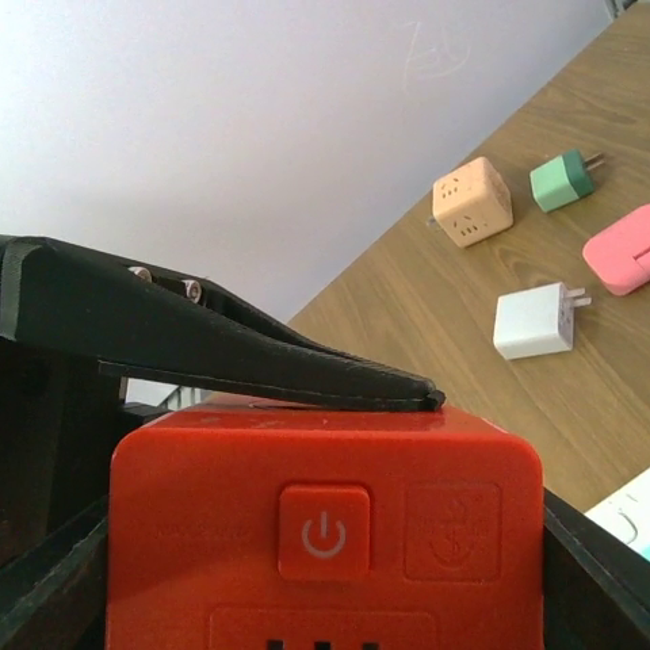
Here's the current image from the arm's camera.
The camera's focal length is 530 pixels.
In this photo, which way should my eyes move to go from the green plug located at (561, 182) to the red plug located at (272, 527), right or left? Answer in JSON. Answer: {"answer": "left"}
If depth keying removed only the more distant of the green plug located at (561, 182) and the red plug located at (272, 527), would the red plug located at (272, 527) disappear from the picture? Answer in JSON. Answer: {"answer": "no"}
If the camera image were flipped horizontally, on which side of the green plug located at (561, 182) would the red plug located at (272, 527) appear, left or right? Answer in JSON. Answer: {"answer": "right"}
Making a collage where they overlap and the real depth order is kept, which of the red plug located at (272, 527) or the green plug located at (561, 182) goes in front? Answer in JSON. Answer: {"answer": "the red plug"}
